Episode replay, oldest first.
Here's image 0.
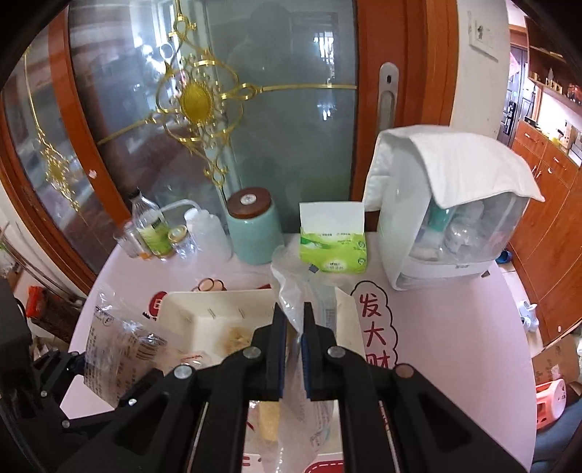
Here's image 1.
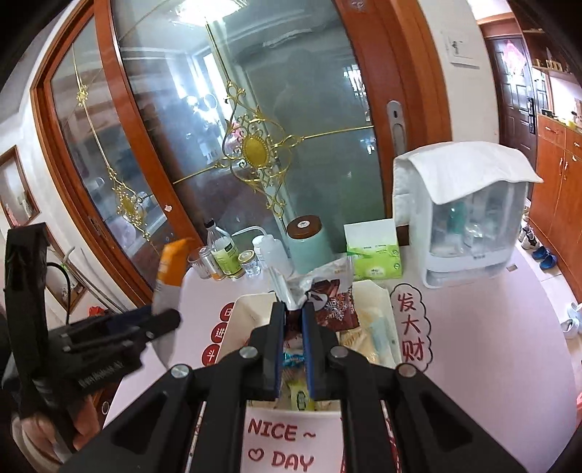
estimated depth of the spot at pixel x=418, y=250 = 0.421 meters
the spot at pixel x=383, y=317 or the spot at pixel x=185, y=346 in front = The spot at pixel x=383, y=317
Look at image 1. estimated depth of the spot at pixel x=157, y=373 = 0.440 meters
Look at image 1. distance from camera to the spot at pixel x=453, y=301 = 0.376 meters
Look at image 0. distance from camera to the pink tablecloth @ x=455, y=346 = 0.302 meters
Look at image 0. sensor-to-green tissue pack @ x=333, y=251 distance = 0.401 meters
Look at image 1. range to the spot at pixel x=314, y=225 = 0.515 meters
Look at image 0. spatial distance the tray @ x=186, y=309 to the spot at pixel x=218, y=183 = 0.271 meters
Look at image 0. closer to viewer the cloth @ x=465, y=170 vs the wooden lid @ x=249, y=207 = The cloth
